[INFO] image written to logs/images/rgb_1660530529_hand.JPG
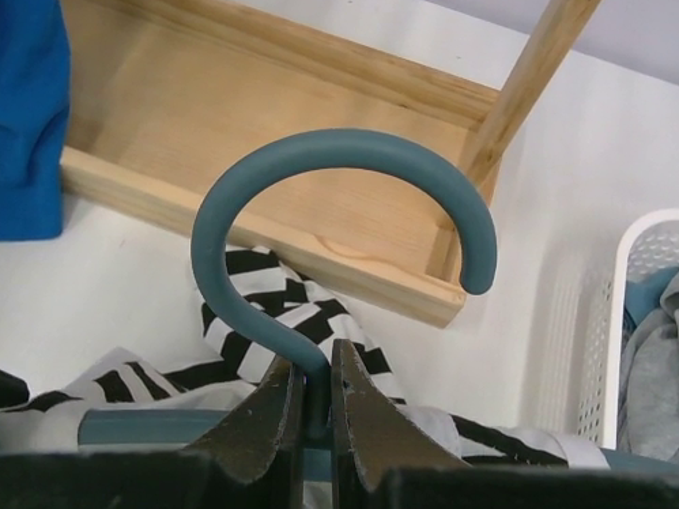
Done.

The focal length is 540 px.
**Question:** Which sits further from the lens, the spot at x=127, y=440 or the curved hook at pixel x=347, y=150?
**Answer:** spot at x=127, y=440

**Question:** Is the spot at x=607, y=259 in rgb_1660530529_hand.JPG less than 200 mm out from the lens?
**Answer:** no

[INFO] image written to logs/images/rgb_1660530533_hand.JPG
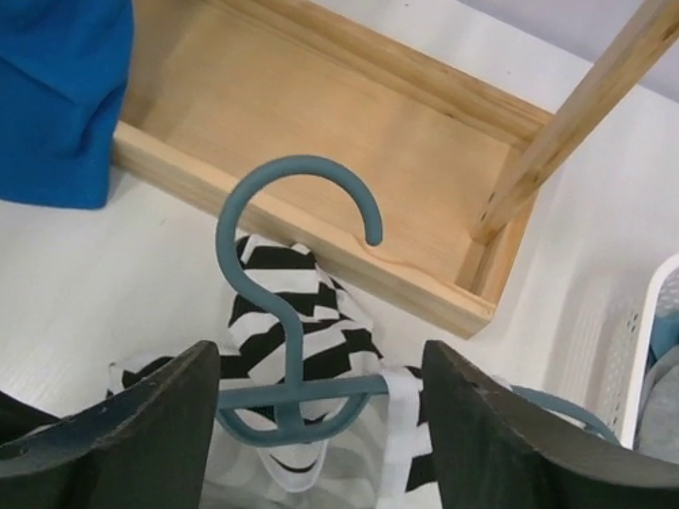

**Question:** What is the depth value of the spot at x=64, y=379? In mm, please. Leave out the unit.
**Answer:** 400

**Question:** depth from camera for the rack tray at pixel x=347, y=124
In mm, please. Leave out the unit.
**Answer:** 542

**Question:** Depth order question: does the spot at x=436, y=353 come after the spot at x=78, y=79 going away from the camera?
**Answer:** no

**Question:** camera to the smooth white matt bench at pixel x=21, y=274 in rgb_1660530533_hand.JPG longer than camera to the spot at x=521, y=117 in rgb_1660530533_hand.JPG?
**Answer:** no

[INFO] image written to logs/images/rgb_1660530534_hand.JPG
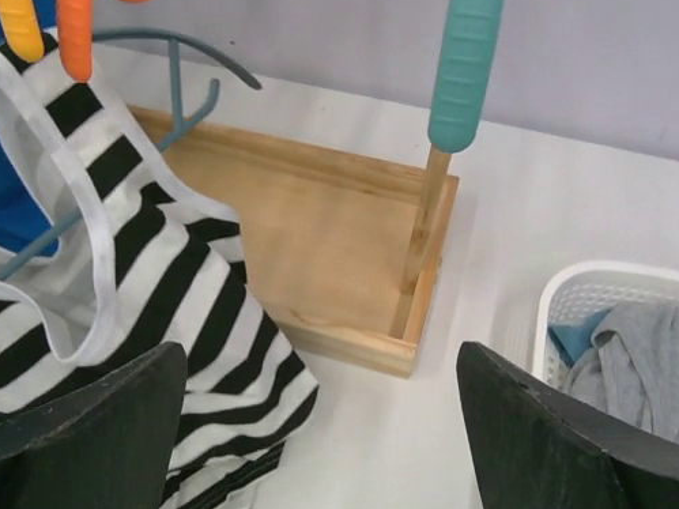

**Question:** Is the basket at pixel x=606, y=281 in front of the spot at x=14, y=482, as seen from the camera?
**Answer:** no

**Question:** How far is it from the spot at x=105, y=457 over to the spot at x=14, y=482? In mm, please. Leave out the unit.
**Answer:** 28

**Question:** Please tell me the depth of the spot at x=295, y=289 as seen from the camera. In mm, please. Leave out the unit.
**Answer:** 586

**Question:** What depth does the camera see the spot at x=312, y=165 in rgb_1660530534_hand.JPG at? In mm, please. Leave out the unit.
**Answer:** 656

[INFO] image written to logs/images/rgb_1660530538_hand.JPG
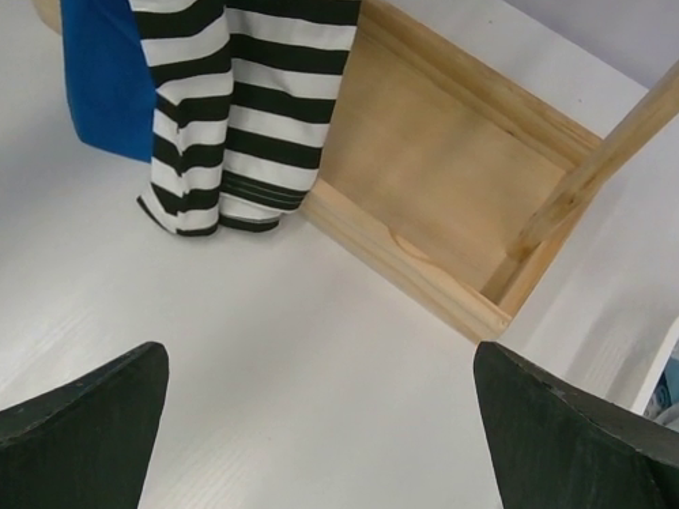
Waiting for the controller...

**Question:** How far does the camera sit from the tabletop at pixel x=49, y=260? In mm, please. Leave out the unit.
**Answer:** 465

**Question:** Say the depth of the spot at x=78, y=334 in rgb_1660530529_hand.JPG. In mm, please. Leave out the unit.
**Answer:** 418

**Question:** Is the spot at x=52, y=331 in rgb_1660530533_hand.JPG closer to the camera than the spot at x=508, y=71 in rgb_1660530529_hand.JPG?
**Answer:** yes

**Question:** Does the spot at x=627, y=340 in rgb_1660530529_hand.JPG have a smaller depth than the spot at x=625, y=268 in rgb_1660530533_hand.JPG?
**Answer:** yes

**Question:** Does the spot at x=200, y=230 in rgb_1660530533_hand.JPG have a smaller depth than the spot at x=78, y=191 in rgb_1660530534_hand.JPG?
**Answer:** no

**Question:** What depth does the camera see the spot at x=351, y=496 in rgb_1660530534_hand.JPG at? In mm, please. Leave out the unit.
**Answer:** 470

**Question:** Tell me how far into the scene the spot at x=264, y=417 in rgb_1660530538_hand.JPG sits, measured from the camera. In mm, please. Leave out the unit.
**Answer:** 429

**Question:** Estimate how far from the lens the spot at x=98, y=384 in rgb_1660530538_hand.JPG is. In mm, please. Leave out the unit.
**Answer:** 104

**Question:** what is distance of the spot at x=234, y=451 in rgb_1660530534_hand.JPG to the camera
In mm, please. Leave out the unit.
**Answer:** 423

